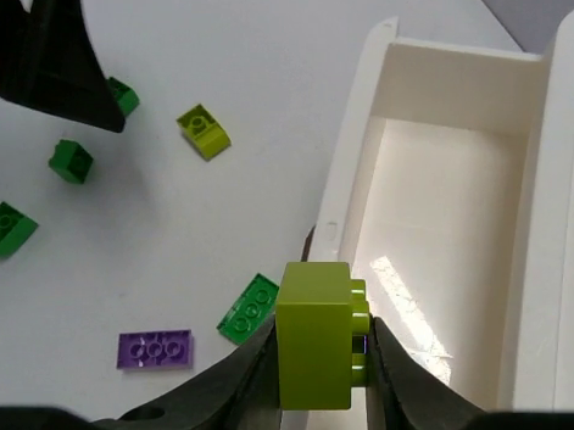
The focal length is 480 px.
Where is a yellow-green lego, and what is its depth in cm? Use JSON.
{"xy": [321, 303], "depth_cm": 12.3}
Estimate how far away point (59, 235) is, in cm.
47.0
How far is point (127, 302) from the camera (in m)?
0.448
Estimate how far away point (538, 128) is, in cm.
22.0
